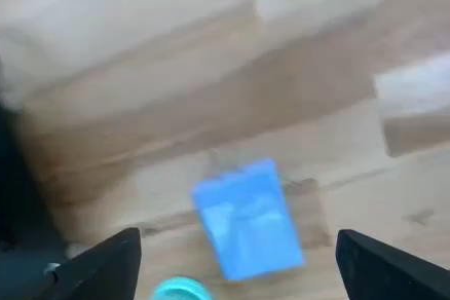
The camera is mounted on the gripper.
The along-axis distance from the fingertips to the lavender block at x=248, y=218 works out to 6.3 cm.
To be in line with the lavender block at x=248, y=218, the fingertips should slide 1.2 cm right.
